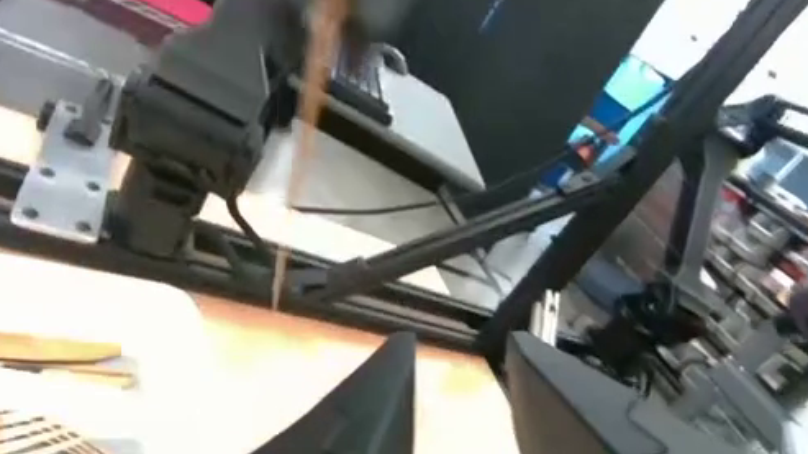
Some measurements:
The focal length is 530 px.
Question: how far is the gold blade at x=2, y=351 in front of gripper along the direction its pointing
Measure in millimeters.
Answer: 144mm

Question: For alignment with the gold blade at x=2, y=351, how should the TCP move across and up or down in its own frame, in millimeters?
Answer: left by 225mm and down by 82mm

